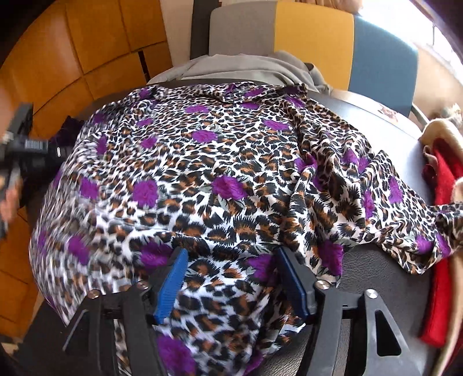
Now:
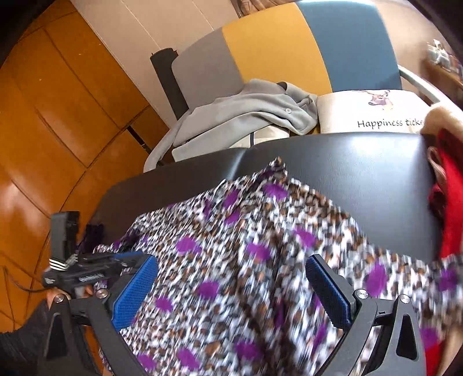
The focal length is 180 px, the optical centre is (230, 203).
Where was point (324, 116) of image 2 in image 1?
hidden
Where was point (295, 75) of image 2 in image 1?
[320, 64]
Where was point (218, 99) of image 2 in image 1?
[242, 54]
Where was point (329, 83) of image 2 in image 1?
[346, 83]
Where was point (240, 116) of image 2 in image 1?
[263, 71]
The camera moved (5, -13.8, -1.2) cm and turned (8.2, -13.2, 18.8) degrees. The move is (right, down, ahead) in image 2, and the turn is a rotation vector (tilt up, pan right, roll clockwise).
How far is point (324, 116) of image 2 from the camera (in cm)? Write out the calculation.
In image 1: hidden, so can't triangulate
Depth ≈ 50.6 cm
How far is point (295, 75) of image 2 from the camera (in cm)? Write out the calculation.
In image 1: (320, 64)
Lens distortion: too large to triangulate
Depth ≈ 58.7 cm
